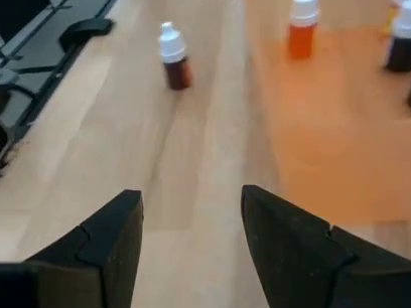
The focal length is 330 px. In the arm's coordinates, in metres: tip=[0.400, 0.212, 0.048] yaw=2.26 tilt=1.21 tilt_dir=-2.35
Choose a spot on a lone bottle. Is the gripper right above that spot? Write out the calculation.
Lone bottle: pixel (174, 57)
Going straight down, the gripper lands at: (214, 268)
Offset right in the picture ≈ -0.007 m
Offset up in the picture ≈ 0.136 m
Picture right, in the arm's axes = (cos(yaw), sin(yaw)) = (cos(2.26), sin(2.26)) = (-0.636, 0.772)
Picture up, in the arm's axes = (-sin(yaw), cos(yaw)) = (-0.772, -0.636)
Move = offset right × picture right + offset up × picture up = -0.007 × (-0.636, 0.772) + 0.136 × (-0.772, -0.636) = (-0.101, -0.092) m
New position = tip + move = (0.400, 0.212) + (-0.101, -0.092) = (0.299, 0.120) m
Distance to move = √((-0.101)² + (-0.092)²) = 0.137 m
Lined up (within 0.02 m)? 0.137 ≥ 0.02, so no
